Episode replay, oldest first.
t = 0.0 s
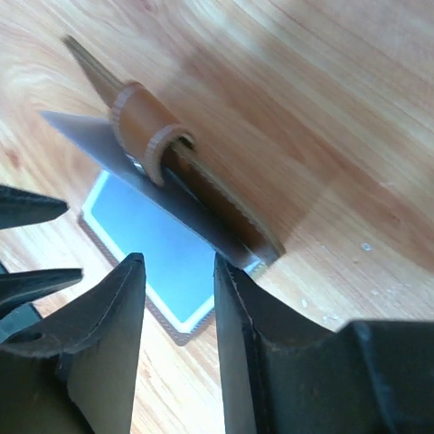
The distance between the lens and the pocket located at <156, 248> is twenty-two centimetres.
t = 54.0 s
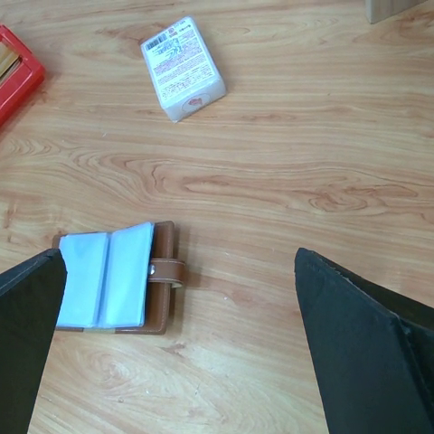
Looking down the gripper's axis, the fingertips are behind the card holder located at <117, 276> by eleven centimetres.
